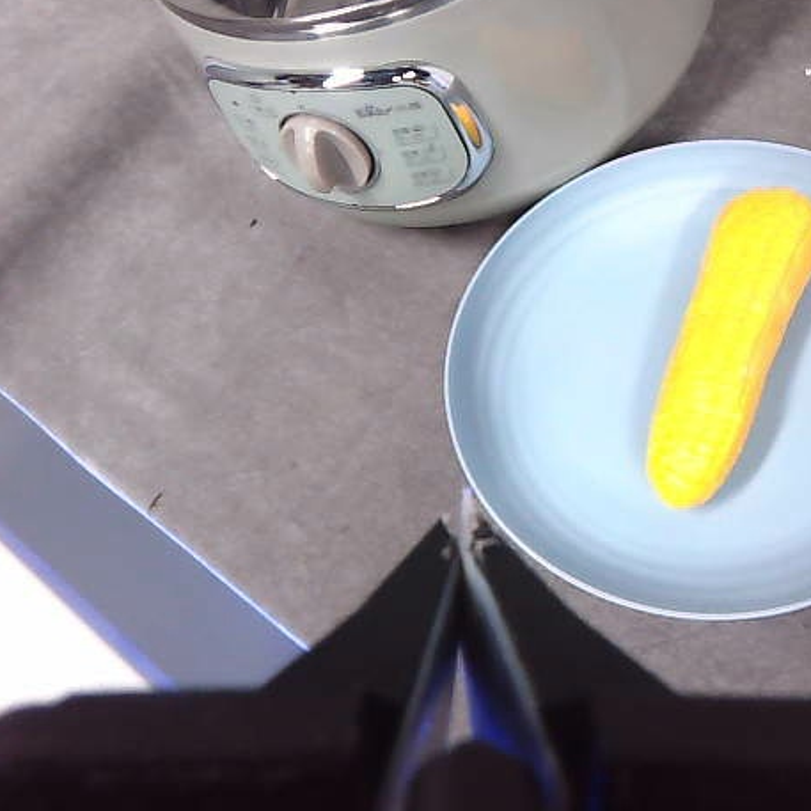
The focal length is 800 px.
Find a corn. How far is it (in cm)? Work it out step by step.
Location: (765, 242)
Edge pixels: (662, 499), (789, 188)
Span in the image = sqrt((789 - 662)^2 + (499 - 188)^2) = 336 px
Physical span ≈ 13.0 cm
Distance from the camera = focal length * physical span / span in the image = 800 * 13.0 / 336 = 31.0 cm
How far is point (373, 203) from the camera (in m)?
0.351
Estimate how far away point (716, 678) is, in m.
0.281
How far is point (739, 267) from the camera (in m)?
0.299
